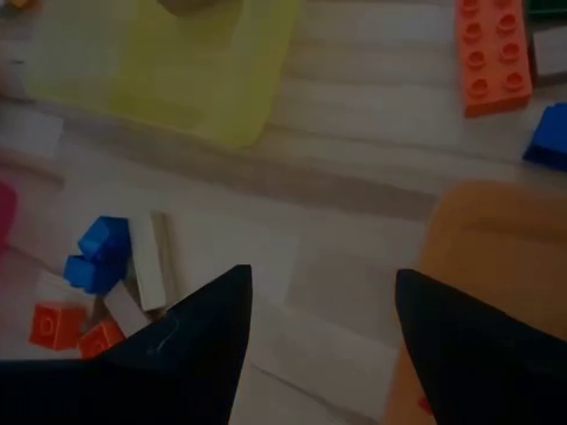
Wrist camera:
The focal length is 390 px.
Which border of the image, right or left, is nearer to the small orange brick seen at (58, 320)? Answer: Left
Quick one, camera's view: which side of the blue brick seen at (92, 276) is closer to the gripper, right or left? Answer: Right
